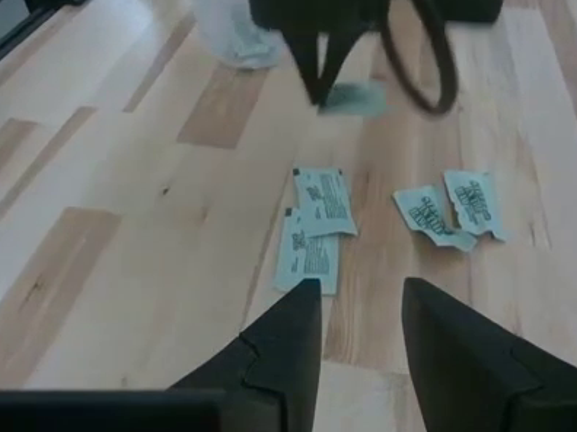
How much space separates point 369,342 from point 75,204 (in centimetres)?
20.5

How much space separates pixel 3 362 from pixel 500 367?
25.1 cm

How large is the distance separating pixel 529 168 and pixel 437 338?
30.1 cm

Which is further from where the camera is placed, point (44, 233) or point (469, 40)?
point (469, 40)

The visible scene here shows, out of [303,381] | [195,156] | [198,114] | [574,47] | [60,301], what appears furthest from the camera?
[574,47]

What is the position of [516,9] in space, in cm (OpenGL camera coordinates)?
(25.2, 22.9, -50.5)

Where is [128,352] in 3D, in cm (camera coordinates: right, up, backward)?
(-8.0, -6.9, -24.4)

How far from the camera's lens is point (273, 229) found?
0.297 m

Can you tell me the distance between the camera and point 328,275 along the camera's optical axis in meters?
0.273

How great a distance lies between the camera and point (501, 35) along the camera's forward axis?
1.526ft

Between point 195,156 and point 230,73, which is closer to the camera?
point 195,156

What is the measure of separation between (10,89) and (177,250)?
230mm

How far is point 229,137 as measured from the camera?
0.357 meters

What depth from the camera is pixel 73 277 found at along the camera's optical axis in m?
0.275

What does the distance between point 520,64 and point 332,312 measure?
0.325 m

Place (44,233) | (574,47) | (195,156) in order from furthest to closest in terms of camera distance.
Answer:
(574,47), (195,156), (44,233)

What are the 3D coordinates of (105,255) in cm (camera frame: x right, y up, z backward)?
(-10.7, -2.3, -28.5)

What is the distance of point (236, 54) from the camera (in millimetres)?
406

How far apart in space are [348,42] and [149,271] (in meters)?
0.173

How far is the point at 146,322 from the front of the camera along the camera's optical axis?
0.255m

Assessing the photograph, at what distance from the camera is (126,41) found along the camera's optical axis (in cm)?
45.0

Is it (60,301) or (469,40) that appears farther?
(469,40)

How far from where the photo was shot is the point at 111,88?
39.9 cm
